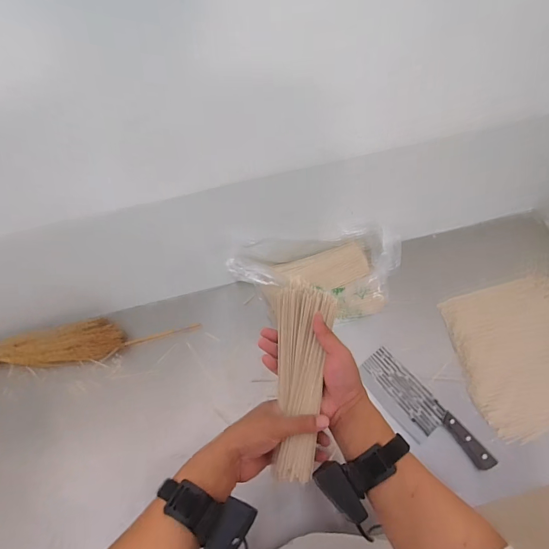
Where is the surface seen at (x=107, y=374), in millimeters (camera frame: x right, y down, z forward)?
(-366, 223, 811)

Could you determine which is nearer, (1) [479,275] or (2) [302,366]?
(2) [302,366]

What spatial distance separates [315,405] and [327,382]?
3.3 centimetres

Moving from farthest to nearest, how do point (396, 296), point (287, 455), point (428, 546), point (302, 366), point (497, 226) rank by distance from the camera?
point (396, 296) → point (497, 226) → point (302, 366) → point (287, 455) → point (428, 546)

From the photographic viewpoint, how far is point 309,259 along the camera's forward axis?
0.885 m

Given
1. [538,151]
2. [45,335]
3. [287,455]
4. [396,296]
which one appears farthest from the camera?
[538,151]

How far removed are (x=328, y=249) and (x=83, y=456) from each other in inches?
27.09

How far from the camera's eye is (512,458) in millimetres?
664

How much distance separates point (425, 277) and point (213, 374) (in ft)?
2.154

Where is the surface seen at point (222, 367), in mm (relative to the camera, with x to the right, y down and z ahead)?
(-118, 217, 831)

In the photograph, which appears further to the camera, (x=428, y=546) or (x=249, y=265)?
(x=249, y=265)

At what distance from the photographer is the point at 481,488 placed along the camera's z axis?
646 millimetres

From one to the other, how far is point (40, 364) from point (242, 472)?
0.644 meters

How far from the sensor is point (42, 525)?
2.235ft

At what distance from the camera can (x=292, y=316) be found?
0.503 metres

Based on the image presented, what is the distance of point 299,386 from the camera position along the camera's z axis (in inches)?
18.30

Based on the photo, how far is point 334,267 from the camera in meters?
0.858

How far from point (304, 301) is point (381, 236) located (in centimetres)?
39.1

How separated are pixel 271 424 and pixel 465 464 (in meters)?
0.487

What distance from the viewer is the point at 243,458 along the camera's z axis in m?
0.420

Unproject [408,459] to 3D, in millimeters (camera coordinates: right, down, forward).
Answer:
(155, 213, 395)

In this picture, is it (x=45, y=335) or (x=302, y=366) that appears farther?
(x=45, y=335)

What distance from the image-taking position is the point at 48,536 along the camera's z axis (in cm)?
66.7
